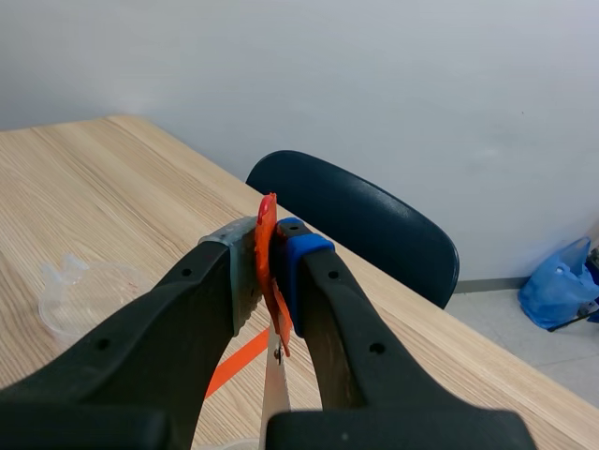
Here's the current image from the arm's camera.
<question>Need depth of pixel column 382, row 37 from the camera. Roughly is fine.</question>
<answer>90 centimeters, roughly.</answer>
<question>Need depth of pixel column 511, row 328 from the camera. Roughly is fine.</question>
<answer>162 centimeters, roughly.</answer>
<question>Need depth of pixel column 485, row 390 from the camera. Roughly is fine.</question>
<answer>46 centimeters, roughly.</answer>
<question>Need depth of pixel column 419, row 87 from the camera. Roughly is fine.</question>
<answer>101 centimeters, roughly.</answer>
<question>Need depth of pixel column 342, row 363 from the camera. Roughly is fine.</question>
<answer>7 centimeters, roughly.</answer>
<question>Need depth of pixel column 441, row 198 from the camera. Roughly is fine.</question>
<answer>131 centimeters, roughly.</answer>
